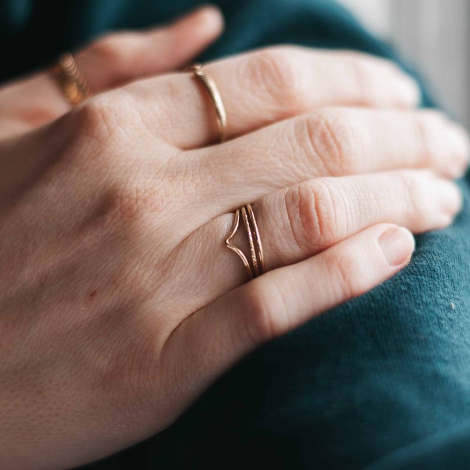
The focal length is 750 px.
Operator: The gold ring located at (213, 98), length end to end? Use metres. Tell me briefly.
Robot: At its longest, the gold ring located at (213, 98) measures roughly 0.019 metres.
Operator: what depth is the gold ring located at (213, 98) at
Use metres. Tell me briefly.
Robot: The range from the camera to the gold ring located at (213, 98) is 0.174 metres.
